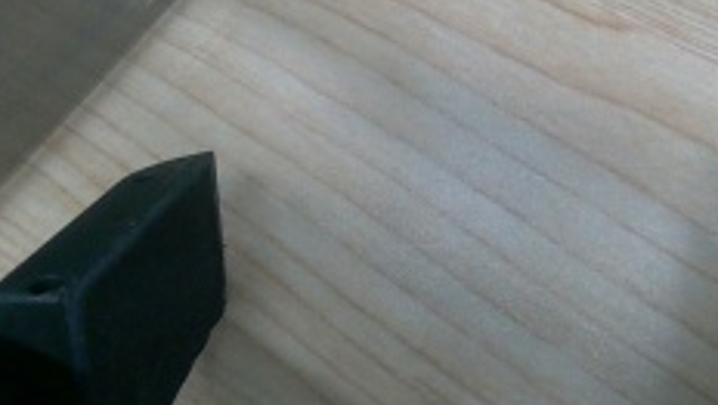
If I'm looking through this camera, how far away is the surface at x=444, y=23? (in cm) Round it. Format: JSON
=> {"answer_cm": 12}
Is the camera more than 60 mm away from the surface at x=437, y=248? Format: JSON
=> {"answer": true}
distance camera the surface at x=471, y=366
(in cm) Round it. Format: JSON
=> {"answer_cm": 10}
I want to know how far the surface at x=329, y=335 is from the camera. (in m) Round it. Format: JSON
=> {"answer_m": 0.10}
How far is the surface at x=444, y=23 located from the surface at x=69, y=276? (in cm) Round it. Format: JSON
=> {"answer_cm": 8}
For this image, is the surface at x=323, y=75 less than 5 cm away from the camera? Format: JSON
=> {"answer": false}
